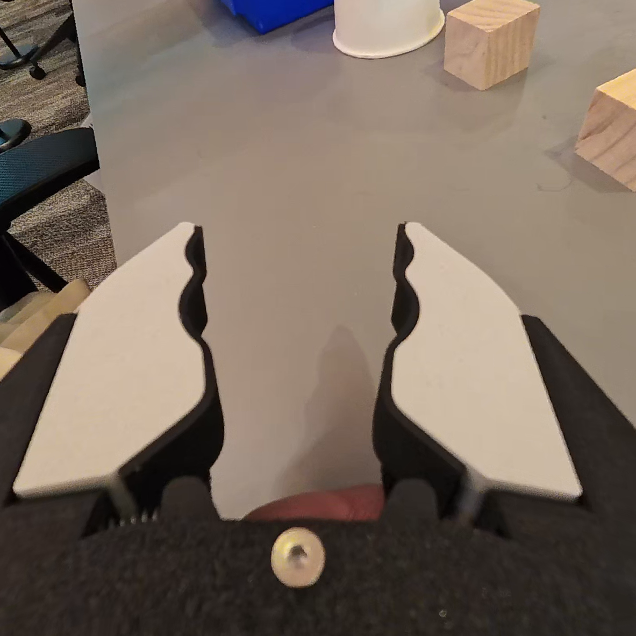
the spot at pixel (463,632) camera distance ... 49 millimeters
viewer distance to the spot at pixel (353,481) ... 172 millimeters
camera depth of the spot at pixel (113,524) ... 67 millimeters
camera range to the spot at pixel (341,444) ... 179 millimeters
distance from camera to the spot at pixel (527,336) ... 88 millimeters
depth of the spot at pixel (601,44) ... 268 millimeters
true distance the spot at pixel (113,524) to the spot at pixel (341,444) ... 120 millimeters
